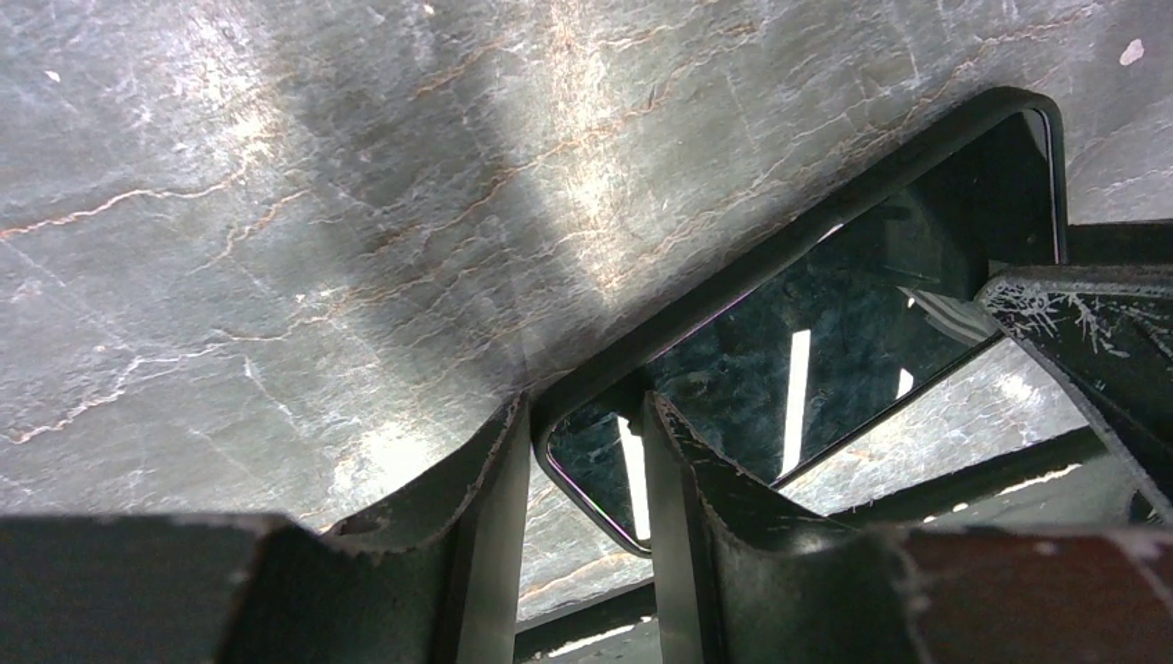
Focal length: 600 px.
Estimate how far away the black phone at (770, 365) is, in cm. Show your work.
Physical size ≈ 15.2 cm
Endpoints: (574, 500), (1062, 165)
Size in the image = √((1062 − 574)² + (500 − 165)²) = 592 px
Depth = focal length × physical size / size in the image = 600 × 15.2 / 592 = 15.4 cm
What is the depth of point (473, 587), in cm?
6.4
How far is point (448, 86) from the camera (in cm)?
10.9
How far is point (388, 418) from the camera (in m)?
0.142
